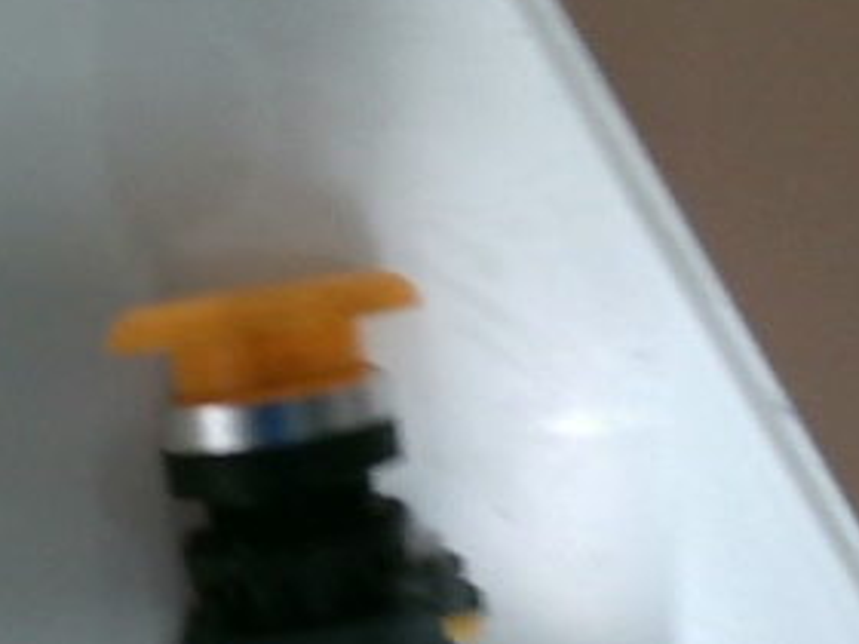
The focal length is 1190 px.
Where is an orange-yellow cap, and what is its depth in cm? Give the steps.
Location: (280, 341)
Edges: (257, 289), (274, 398)
Span in pixels = √((274 - 257)² + (398 - 289)²) = 110 px
Physical span ≈ 1.4 cm
Distance = focal length · physical span / span in pixels = 1190 · 1.4 / 110 = 15.1 cm
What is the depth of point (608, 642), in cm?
17.0
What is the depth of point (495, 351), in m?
0.167
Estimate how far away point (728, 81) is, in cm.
37.3
